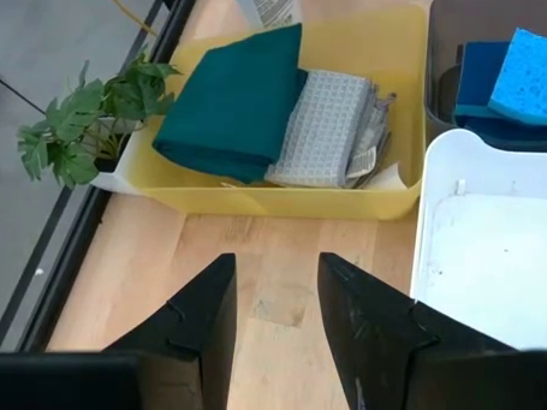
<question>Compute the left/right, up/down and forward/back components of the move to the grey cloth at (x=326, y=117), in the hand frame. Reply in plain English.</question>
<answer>To get to the grey cloth at (x=326, y=117): 0.064 m to the right, 0.007 m up and 0.237 m forward.</answer>
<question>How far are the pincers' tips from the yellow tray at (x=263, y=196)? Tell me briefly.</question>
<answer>The fingertips are 0.213 m from the yellow tray at (x=263, y=196).</answer>
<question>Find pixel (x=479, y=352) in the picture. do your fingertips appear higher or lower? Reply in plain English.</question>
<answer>The fingertips are higher in the picture.</answer>
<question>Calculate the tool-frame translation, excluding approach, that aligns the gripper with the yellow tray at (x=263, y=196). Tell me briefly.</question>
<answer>It's 0.011 m to the right and 0.054 m down.</answer>
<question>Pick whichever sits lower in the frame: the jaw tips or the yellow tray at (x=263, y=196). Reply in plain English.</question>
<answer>In the frame, the jaw tips appear lower than the yellow tray at (x=263, y=196).</answer>
